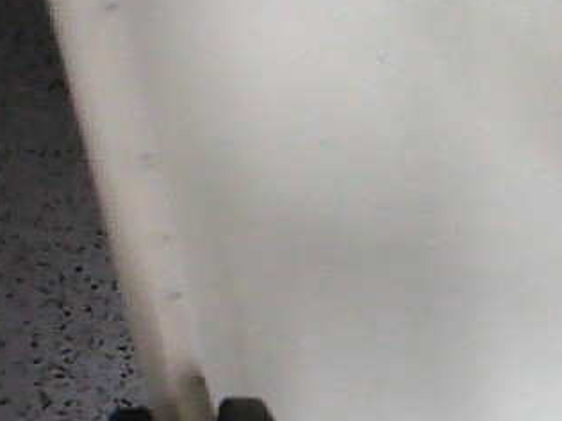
Is the spot at <561, 284> at less than 10 inches from the camera? Answer yes or no.
Answer: yes
Give me the range from the camera to the spot at <421, 93>.
Answer: Close to 6.1 inches.
How far into the scene is the spot at <470, 207>, counting from the camera?
Answer: Looks like 6.2 inches.
Between the spot at <229, 284> and the spot at <470, 207>, how far is it?
Answer: Around 1.8 inches, point to point.
What's the depth of the spot at <259, 341> in this frame?
Answer: Approximately 5.5 inches.
is the spot at <45, 115> closer than 4 inches to the camera
Answer yes or no.
Answer: no
From the camera, how far is the spot at <229, 284>?
Answer: I'd estimate 5.5 inches.
